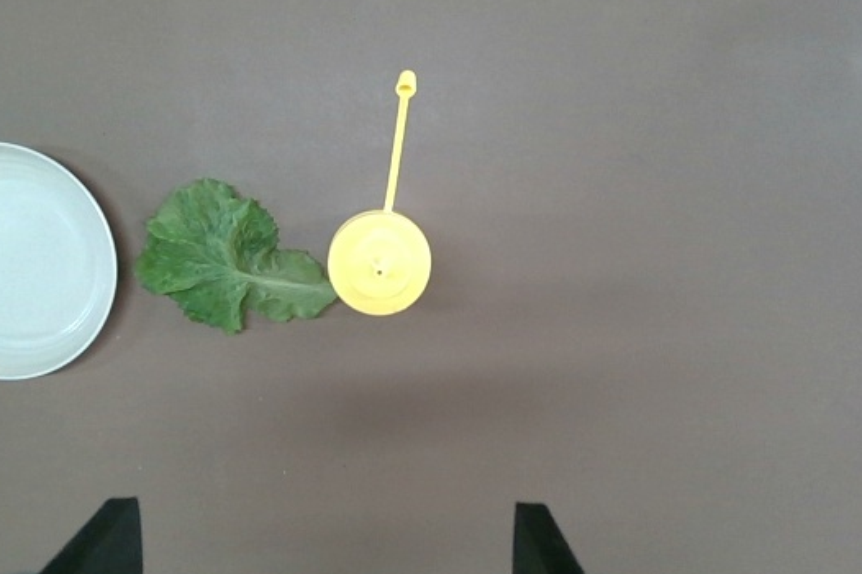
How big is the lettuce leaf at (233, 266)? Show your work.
Actual size: about 15.3 cm
Opposite edges: (157, 215), (307, 317)
Size in the image = sqrt((307 - 157)^2 + (317 - 215)^2) = 181 px
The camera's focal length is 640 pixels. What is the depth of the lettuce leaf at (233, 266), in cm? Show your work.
Depth = focal length * actual size / size in the image = 640 * 15.3 / 181 = 54.1 cm
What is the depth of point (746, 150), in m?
0.52
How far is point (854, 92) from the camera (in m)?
0.51
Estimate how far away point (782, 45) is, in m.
0.51
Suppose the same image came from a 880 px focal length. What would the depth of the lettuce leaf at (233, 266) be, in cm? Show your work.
Depth = focal length * actual size / size in the image = 880 * 15.3 / 181 = 74.4 cm
